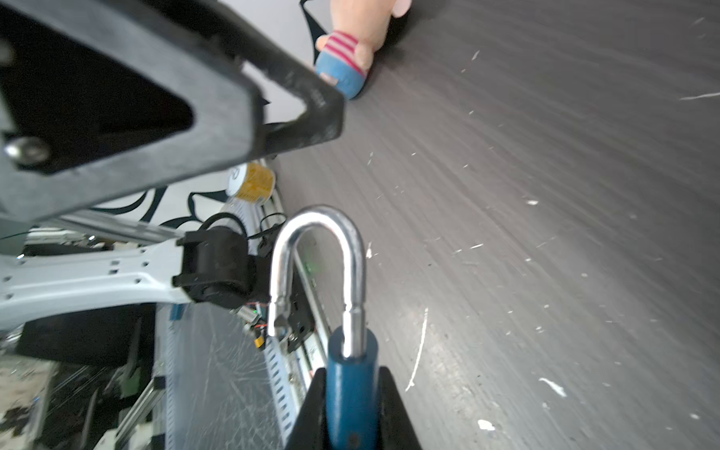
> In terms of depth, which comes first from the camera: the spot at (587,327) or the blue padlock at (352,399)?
The blue padlock at (352,399)
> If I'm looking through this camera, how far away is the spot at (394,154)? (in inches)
13.9 inches
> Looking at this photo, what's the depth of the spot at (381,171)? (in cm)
35.9 centimetres
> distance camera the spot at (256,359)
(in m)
0.419 metres
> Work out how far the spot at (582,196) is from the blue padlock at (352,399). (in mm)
242 millimetres
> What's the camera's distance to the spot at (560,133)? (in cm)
23.8 centimetres
